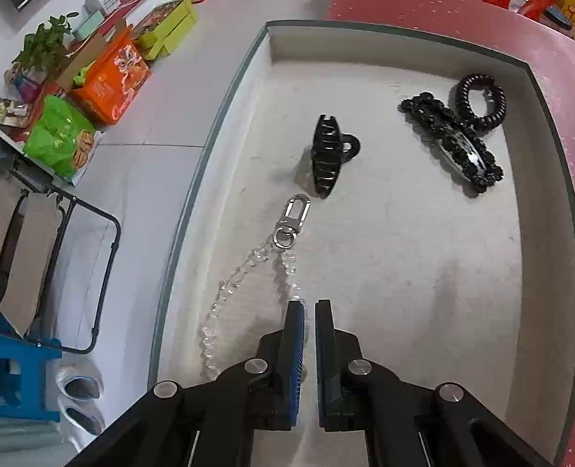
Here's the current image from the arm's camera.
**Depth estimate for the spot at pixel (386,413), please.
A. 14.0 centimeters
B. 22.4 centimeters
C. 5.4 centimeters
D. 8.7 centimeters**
C. 5.4 centimeters

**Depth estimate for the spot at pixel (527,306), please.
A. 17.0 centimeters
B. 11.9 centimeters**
B. 11.9 centimeters

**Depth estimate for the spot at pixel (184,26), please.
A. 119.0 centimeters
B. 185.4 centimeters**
A. 119.0 centimeters

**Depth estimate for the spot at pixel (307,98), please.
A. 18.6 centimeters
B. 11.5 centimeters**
A. 18.6 centimeters

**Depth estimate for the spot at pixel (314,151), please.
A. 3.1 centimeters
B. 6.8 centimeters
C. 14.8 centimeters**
C. 14.8 centimeters

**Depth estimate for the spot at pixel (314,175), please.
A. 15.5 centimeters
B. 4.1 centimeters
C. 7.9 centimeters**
A. 15.5 centimeters

